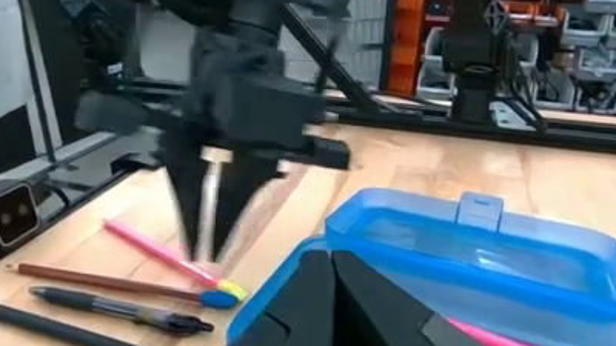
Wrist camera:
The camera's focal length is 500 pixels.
Compared to the surface at x=273, y=2, how much farther from the lens is the surface at x=364, y=42?
(A) 239.1 centimetres
(B) 155.3 centimetres
(C) 100.9 centimetres
(D) 368.0 centimetres
(A)

Compared to the surface at x=207, y=53, how much farther from the lens is the surface at x=405, y=11?
(A) 229.1 centimetres
(B) 359.0 centimetres
(A)

Compared to the surface at x=361, y=126, how much farther from the lens is the surface at x=378, y=54?
(A) 196.2 centimetres
(B) 78.8 centimetres
(C) 124.4 centimetres
(D) 50.0 centimetres
(A)

Could you estimate how far the surface at x=424, y=179 is from the camera?
(A) 197.3 centimetres
(B) 57.5 centimetres
(C) 106.5 centimetres
(B)

Based on this photo, what's the distance between the surface at x=424, y=179 and the surface at x=405, y=11?
(A) 31.9 centimetres
(B) 115.8 centimetres
(C) 220.4 centimetres
(D) 60.8 centimetres
(C)

